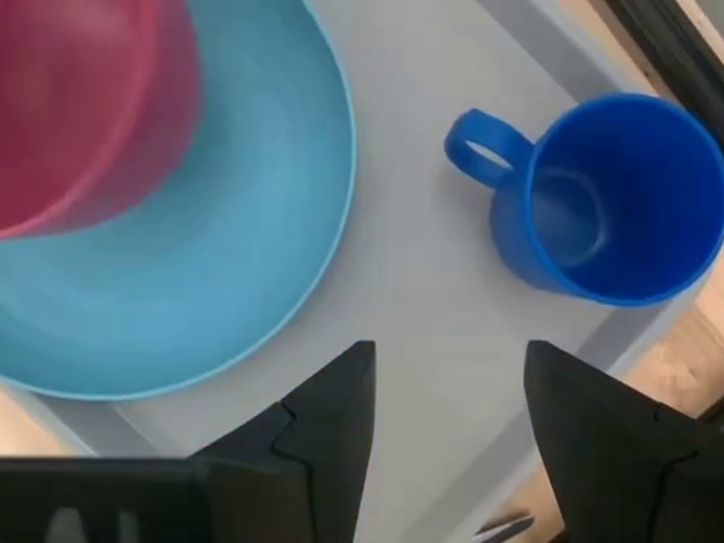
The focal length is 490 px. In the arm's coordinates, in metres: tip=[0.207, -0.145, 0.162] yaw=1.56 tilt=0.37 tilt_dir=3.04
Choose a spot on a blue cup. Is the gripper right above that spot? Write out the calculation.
Blue cup: at (611, 208)
Where the gripper would land: (412, 308)
Offset right in the image ~ 0.112 m
Offset up in the image ~ 0.057 m
Image right, in the arm's axes = (cos(yaw), sin(yaw)) = (cos(1.56), sin(1.56)) = (0.011, 1.000)
Image up, in the arm's axes = (-sin(yaw), cos(yaw)) = (-1.000, 0.011)
Move = offset right * image right + offset up * image up = 0.112 * (0.011, 1.000) + 0.057 * (-1.000, 0.011) = (-0.056, 0.113) m
Goal = tip + move = (0.207, -0.145) + (-0.056, 0.113) = (0.151, -0.032) m
Length of the move = sqrt((-0.056)**2 + 0.113**2) = 0.126 m
Lined up (within 0.02 m)? 0.126 >= 0.02, so no
